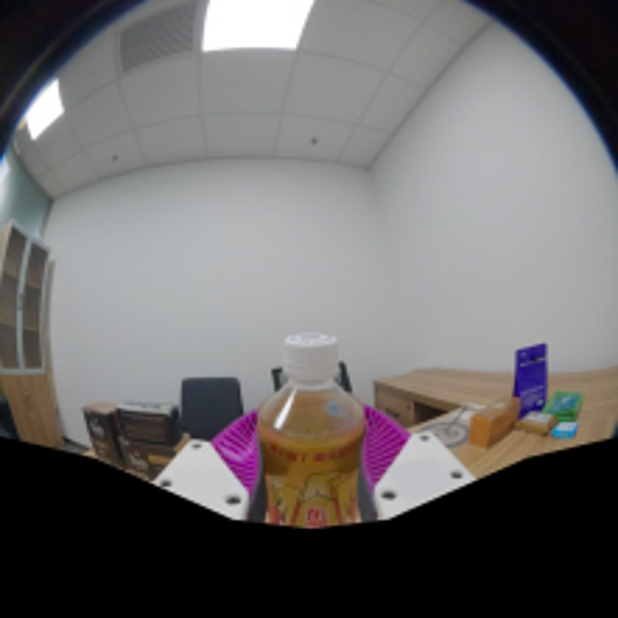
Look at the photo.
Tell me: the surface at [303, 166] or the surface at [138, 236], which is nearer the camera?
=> the surface at [138, 236]
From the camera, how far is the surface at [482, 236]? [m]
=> roughly 0.97 meters
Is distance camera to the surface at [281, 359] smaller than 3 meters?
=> yes
